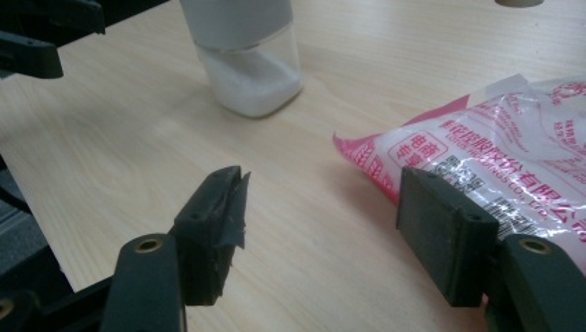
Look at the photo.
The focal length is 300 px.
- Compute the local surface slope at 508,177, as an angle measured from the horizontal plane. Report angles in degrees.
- Approximately 9 deg
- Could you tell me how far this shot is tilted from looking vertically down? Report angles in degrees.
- Approximately 44 deg
